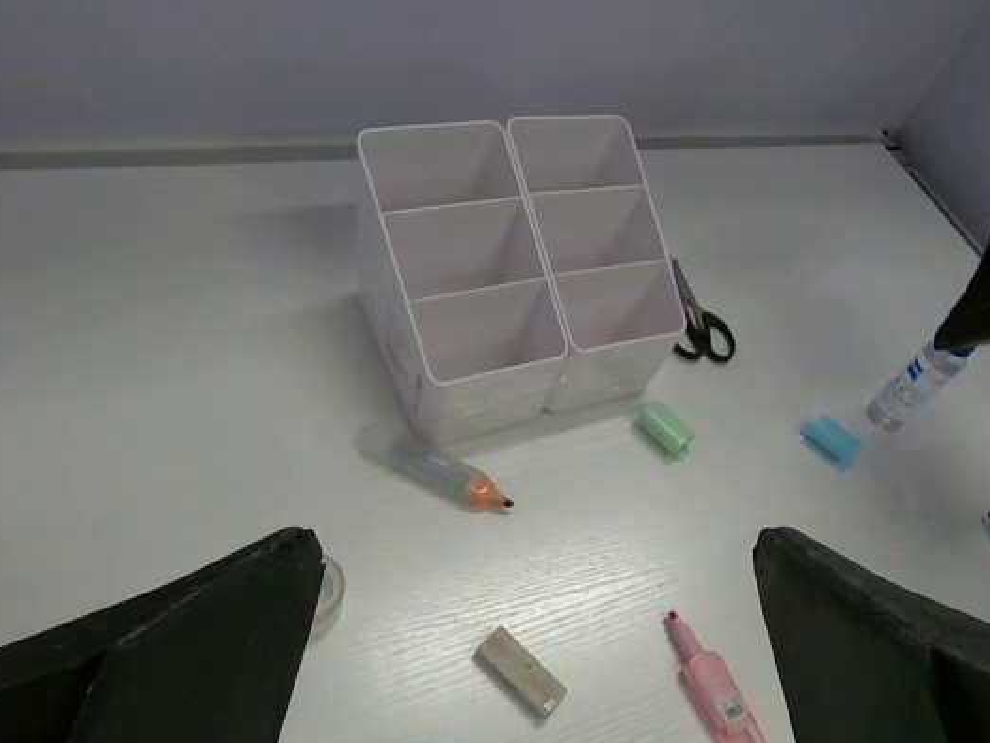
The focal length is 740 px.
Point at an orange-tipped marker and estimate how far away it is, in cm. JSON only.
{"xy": [405, 454], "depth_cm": 46.8}
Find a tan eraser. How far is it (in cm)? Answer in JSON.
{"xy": [497, 655], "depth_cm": 41.4}
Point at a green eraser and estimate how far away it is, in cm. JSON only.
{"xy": [661, 422], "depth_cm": 52.6}
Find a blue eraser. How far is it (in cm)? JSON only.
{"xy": [836, 444], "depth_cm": 56.3}
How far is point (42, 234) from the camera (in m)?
0.489
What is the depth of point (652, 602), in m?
0.466
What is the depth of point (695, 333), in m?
0.602
